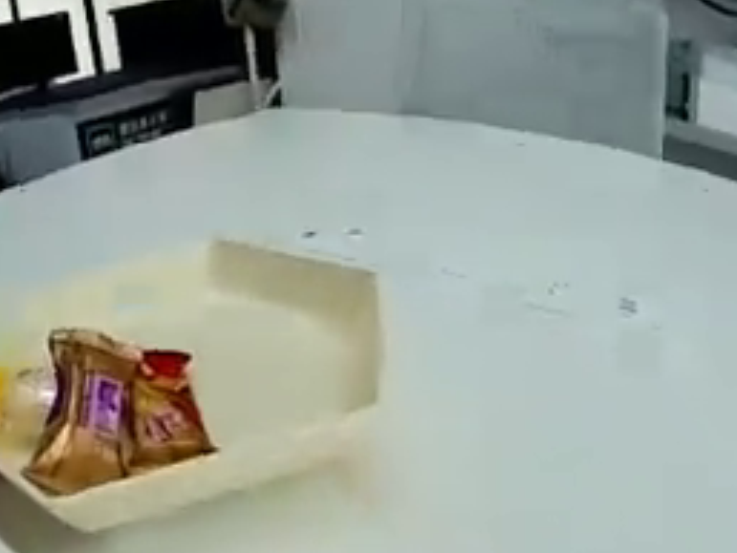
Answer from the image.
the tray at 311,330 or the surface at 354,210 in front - The tray at 311,330.
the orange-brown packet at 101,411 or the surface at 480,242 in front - The orange-brown packet at 101,411.
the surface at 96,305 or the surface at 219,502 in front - The surface at 219,502.
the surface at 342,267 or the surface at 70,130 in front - The surface at 342,267.
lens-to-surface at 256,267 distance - 13.2 inches.
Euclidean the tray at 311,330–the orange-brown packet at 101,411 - 5.1 inches.
